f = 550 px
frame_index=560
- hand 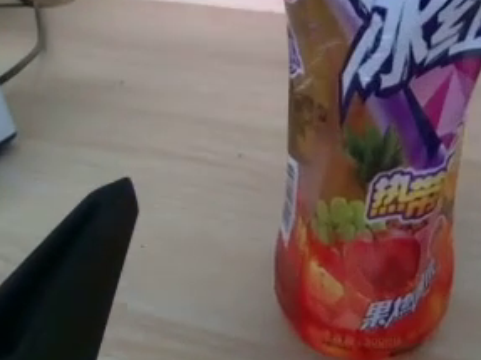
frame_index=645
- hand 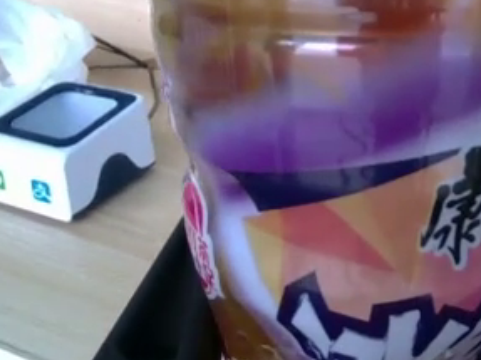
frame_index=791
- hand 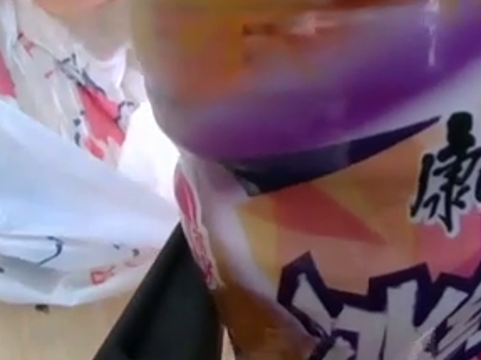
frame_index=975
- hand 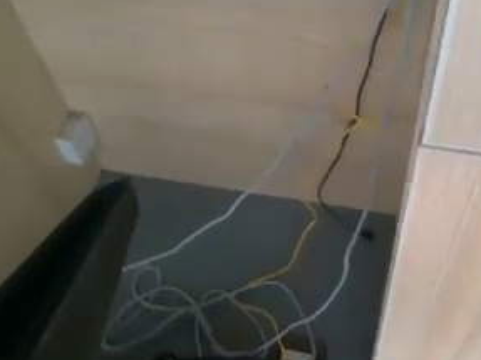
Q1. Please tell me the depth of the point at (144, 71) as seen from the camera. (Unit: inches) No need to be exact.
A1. about 44 inches

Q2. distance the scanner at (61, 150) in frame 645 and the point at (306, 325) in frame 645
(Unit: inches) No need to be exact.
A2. about 14 inches

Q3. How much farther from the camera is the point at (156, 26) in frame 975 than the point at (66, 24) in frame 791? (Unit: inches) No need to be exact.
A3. 27 inches

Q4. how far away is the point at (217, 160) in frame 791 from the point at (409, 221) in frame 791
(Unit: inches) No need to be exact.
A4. about 1 inch

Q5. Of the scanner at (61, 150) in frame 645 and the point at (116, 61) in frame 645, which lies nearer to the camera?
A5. the scanner at (61, 150) in frame 645

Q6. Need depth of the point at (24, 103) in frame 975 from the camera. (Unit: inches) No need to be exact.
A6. about 45 inches

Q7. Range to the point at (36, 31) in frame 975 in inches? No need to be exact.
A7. about 44 inches

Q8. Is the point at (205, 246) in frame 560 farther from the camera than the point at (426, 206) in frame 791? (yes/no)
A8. yes

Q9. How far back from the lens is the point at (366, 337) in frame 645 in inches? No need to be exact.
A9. about 3 inches

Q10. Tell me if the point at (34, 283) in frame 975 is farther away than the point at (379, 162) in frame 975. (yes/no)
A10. no

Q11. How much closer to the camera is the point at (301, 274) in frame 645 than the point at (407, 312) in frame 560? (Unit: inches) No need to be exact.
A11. 4 inches

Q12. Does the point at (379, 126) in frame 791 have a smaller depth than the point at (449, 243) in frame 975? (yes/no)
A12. yes

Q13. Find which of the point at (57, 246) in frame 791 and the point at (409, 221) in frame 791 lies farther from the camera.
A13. the point at (57, 246) in frame 791

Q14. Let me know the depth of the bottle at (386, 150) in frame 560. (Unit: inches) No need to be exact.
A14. about 5 inches

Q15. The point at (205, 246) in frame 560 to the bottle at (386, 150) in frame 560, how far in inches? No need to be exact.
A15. about 5 inches

